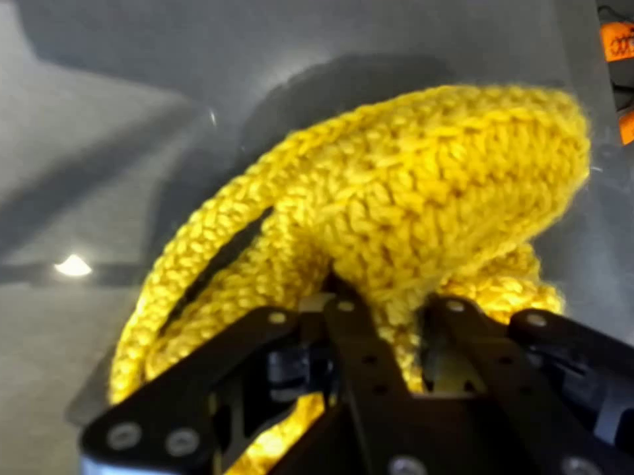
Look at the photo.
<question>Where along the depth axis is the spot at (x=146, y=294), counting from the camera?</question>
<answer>The spot at (x=146, y=294) sits about 0.143 m away.</answer>
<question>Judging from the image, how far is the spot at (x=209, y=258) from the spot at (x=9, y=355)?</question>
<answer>Estimated: 0.066 m.</answer>
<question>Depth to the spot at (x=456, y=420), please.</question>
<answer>The camera is 0.091 m from the spot at (x=456, y=420).</answer>
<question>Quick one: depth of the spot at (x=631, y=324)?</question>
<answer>Roughly 0.294 m from the viewpoint.</answer>
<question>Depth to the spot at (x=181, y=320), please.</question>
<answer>It's roughly 0.142 m from the lens.</answer>
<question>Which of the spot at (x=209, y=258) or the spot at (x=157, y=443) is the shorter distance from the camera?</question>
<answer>I'd say the spot at (x=157, y=443).</answer>
